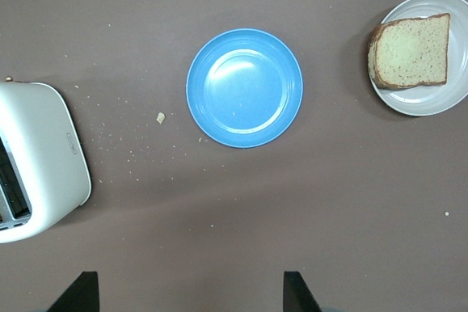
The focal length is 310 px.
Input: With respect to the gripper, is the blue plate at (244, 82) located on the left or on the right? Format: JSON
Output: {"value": "right"}
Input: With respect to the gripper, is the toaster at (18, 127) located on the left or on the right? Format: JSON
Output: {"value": "left"}
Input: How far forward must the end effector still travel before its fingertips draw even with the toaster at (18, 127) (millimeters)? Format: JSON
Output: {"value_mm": 255}
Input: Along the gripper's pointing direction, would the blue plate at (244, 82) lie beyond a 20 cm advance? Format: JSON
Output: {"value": true}
